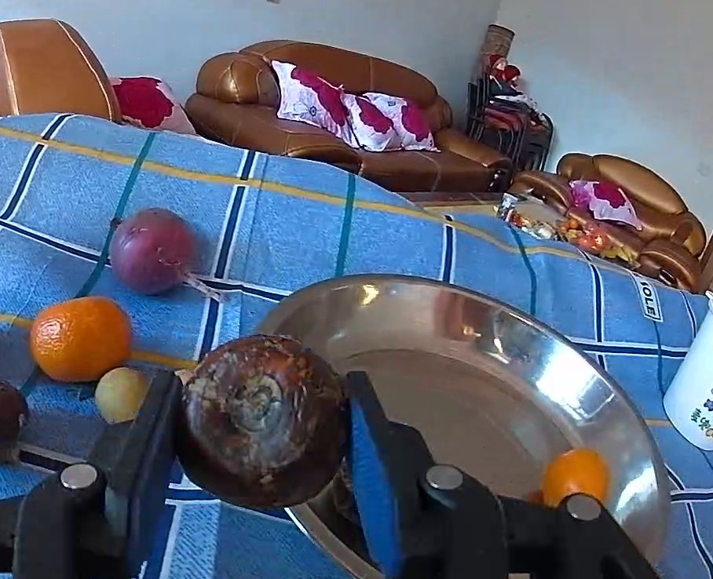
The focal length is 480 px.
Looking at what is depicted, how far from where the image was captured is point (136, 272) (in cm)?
25.2

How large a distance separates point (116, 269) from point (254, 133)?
1973 millimetres

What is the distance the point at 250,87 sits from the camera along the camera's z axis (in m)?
2.26

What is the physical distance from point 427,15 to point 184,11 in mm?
2052

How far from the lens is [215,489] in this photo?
0.325ft

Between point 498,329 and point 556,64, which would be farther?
point 556,64

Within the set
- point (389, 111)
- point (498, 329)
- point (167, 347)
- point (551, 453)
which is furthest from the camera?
point (389, 111)

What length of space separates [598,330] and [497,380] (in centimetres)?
14.1

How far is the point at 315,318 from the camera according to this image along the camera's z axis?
0.869 ft

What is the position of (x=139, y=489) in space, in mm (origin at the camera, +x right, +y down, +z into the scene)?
(-37, 36, 74)

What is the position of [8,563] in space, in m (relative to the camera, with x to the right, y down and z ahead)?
(-0.052, 0.046, 0.053)

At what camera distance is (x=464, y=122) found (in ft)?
13.47

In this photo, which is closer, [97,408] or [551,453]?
[97,408]

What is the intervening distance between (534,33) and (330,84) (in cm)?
262.2

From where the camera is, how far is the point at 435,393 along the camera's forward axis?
10.98 inches

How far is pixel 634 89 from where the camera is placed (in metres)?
3.37

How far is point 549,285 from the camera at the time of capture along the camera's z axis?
374 millimetres
